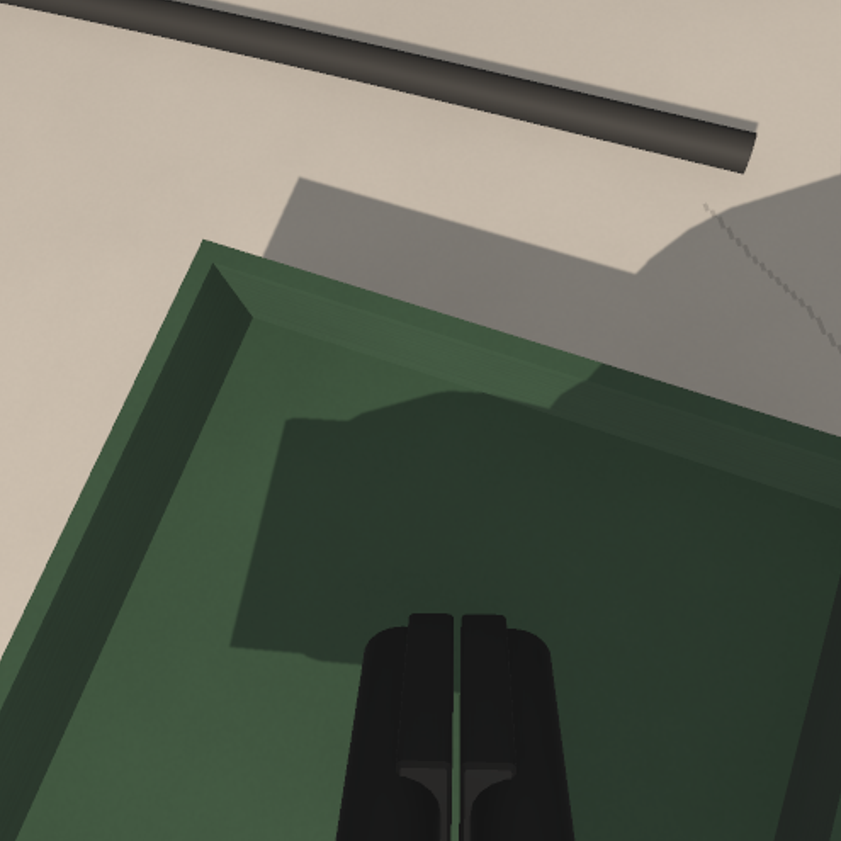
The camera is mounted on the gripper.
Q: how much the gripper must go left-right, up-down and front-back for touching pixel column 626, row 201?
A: About 0.027 metres to the right, 0.049 metres up and 0.058 metres forward.
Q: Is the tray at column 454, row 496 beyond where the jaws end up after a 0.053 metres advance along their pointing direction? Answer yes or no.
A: no
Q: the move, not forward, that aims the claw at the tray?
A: That's 0.001 metres to the left and 0.011 metres up.
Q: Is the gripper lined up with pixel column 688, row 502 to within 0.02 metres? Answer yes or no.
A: no
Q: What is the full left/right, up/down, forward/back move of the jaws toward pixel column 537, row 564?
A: Move 0.012 metres to the right, 0.004 metres up and 0.016 metres forward.
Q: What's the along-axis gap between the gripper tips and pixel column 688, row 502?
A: Roughly 0.021 metres ahead of the tips.
